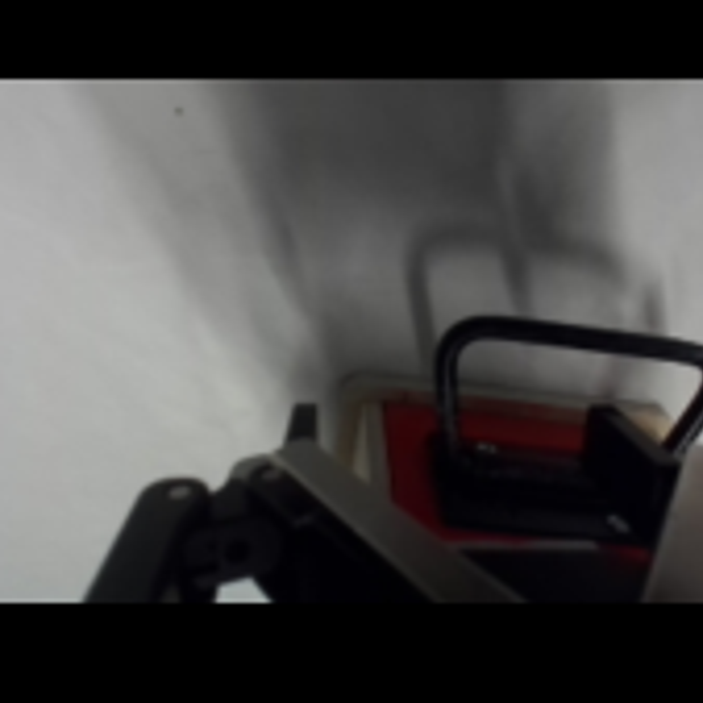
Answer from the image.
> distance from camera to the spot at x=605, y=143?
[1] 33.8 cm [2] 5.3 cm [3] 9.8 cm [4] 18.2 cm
4
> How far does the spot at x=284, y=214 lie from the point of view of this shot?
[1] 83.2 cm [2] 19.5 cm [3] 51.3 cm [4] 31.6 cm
2
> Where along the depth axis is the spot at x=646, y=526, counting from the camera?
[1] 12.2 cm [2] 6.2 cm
1
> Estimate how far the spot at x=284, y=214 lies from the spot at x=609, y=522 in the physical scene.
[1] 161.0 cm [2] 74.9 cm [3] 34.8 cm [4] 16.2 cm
4
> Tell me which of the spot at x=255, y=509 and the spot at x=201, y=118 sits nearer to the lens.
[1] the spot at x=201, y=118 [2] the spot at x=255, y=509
2
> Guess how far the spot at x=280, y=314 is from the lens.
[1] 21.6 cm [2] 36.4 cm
1
